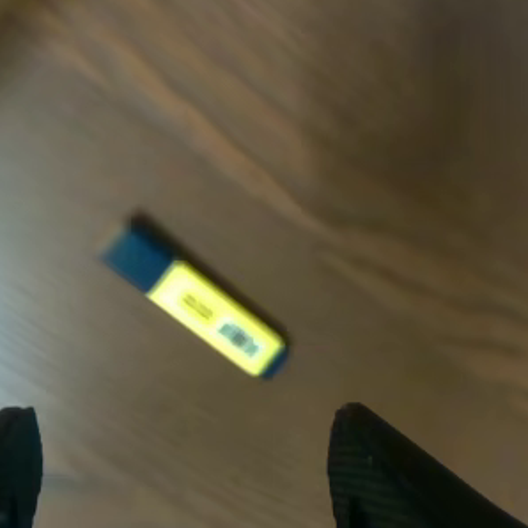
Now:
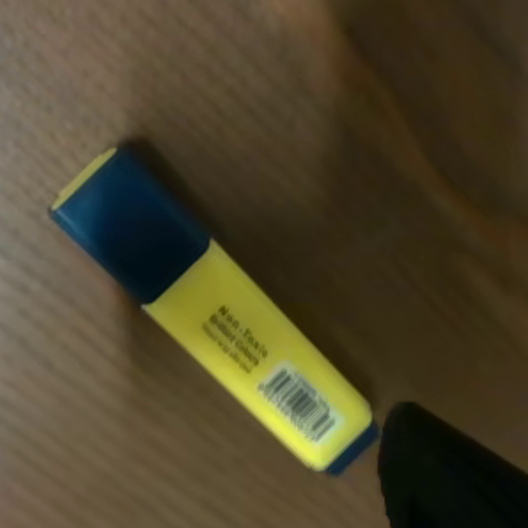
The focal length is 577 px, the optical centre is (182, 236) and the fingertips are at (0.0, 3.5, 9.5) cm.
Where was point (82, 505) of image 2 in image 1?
[147, 429]
